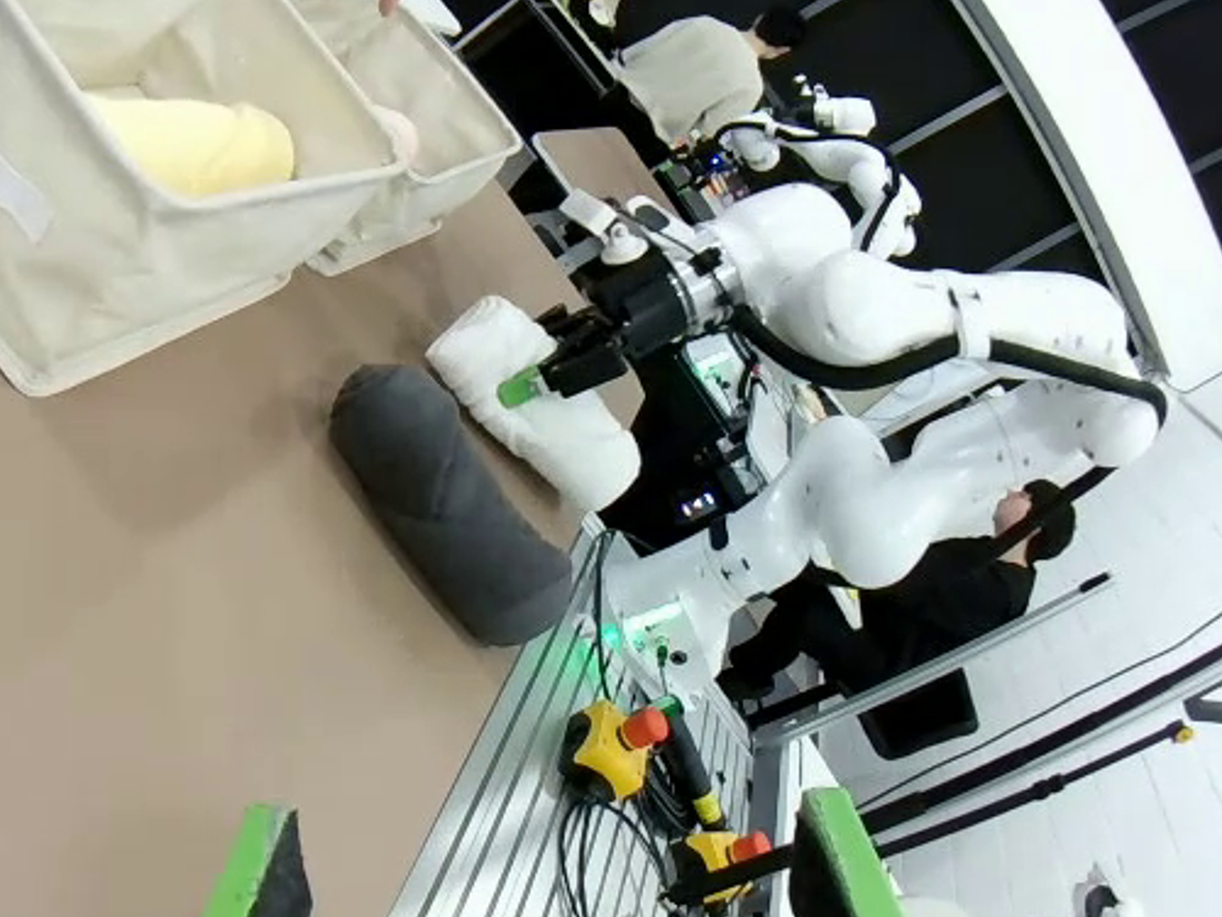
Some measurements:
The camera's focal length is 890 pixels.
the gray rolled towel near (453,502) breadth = 7.8 centimeters.
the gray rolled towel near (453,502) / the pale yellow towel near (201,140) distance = 27.9 centimeters.
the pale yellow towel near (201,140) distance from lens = 46.8 centimeters.
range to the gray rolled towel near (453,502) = 55.7 centimeters.
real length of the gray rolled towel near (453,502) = 21.0 centimeters.
